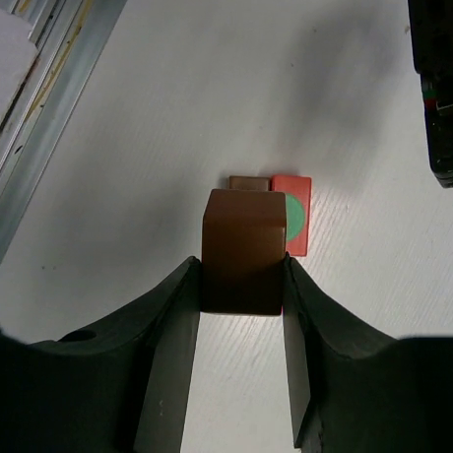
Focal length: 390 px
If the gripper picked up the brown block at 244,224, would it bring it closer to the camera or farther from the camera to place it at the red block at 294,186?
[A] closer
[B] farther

[B] farther

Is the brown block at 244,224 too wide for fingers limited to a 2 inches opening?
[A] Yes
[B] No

[B] No

